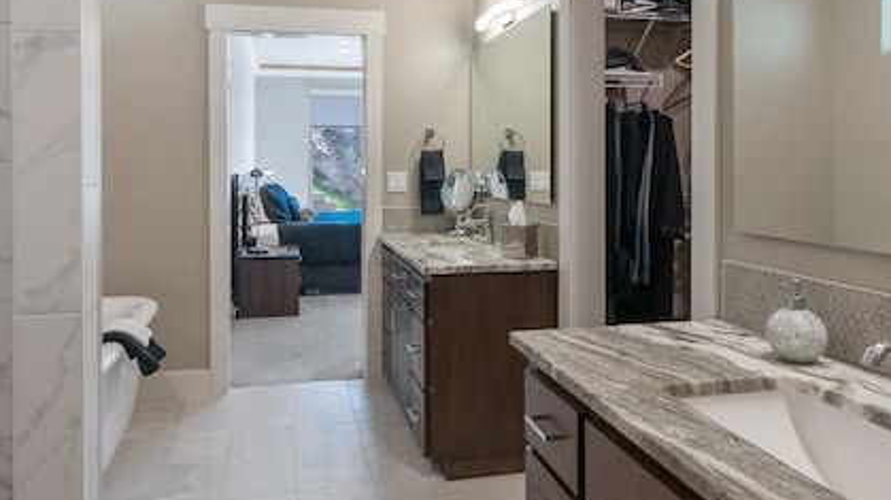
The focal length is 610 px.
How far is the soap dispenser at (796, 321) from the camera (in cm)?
123.7
